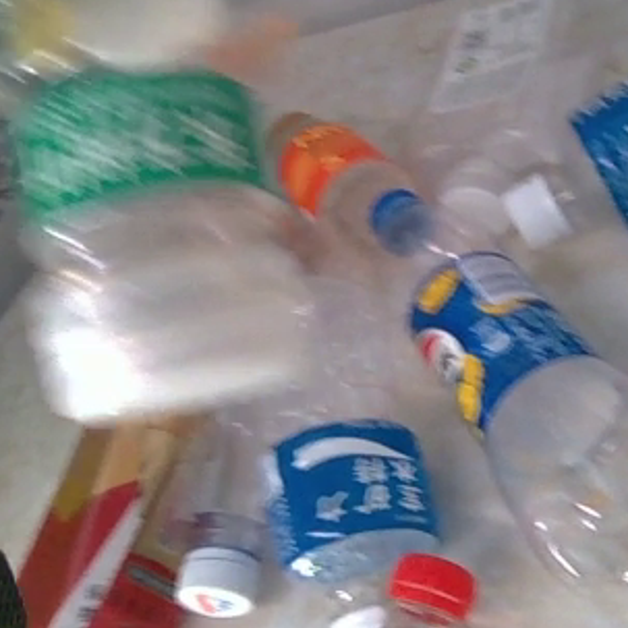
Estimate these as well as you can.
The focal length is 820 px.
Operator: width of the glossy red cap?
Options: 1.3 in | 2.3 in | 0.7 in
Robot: 0.7 in
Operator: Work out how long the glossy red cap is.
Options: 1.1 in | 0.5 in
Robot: 1.1 in
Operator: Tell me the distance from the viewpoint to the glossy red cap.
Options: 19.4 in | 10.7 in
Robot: 10.7 in
